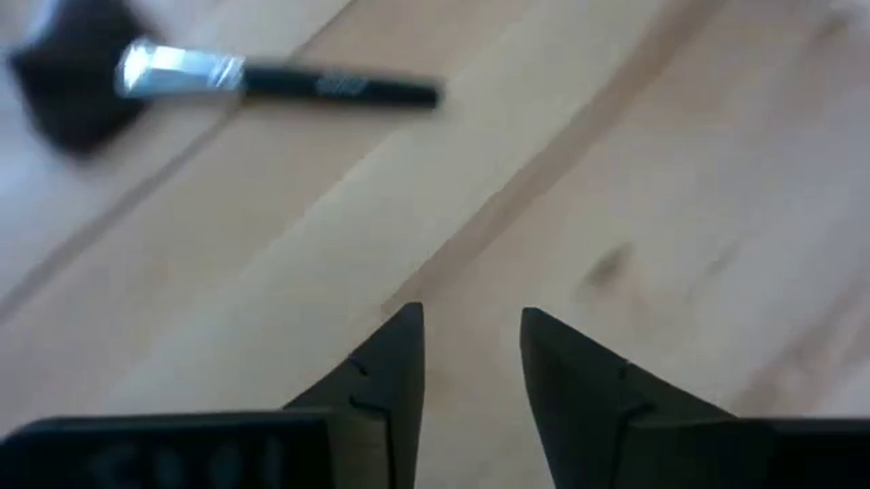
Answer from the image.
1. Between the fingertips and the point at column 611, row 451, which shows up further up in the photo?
In the photo, the fingertips appear further up.
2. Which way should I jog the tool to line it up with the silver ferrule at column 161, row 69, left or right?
Left.
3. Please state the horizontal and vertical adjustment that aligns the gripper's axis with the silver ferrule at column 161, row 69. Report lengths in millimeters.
Go 109 mm left and 62 mm up.
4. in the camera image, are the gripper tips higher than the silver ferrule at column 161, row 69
No.
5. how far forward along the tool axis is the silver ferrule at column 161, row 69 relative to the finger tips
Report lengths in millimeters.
Around 70 mm forward.
